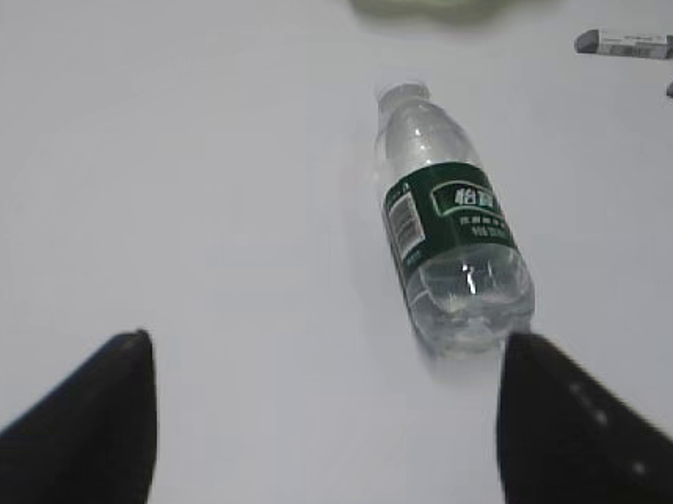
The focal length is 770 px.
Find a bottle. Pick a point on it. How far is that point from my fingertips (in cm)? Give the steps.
Where the fingertips would meet: at (323, 409), depth ≈ 12.0 cm
Bottle: at (460, 267), depth ≈ 36.5 cm
Ahead = object depth - fingertip depth = 36.5 - 12.0 = 24.5 cm
Right of the fingertips ≈ 7.0 cm
Down from the fingertips ≈ 0.6 cm
Distance = √(ahead² + right² + down²) = √(24.5² + 7.0² + 0.6²) = 25.5 cm
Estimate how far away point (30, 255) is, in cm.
44.3
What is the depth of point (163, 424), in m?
0.37
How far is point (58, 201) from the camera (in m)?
0.47
